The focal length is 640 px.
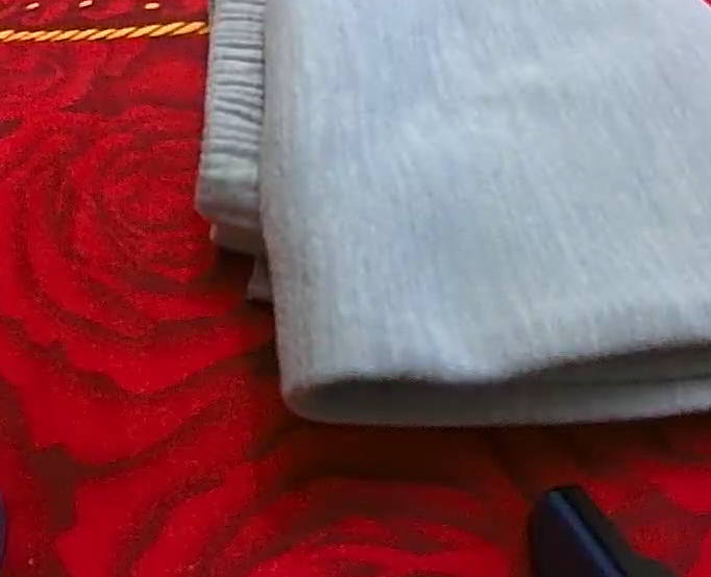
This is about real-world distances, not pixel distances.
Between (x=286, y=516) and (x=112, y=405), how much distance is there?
0.125ft

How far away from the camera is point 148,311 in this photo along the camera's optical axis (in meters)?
0.12

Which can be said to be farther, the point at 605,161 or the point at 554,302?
the point at 605,161

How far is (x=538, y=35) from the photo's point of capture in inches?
5.91

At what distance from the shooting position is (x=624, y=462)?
0.12 m

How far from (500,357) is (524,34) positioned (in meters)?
0.10

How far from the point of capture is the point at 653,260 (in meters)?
0.11

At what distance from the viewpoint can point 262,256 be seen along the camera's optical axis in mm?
126

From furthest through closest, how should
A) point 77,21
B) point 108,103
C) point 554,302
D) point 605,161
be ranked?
point 77,21 > point 108,103 > point 605,161 > point 554,302

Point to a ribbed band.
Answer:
(236, 83)

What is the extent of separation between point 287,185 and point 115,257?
0.05 meters

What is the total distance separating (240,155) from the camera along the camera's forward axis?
0.11 metres

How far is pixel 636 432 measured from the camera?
122 mm

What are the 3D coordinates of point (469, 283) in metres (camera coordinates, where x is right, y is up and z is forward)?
(0.018, 0.001, 0.098)

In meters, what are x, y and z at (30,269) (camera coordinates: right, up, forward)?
(-0.069, 0.004, 0.125)

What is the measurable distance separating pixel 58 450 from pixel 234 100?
7.5cm

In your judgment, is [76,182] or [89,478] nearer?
[89,478]

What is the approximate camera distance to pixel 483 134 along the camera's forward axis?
0.405ft
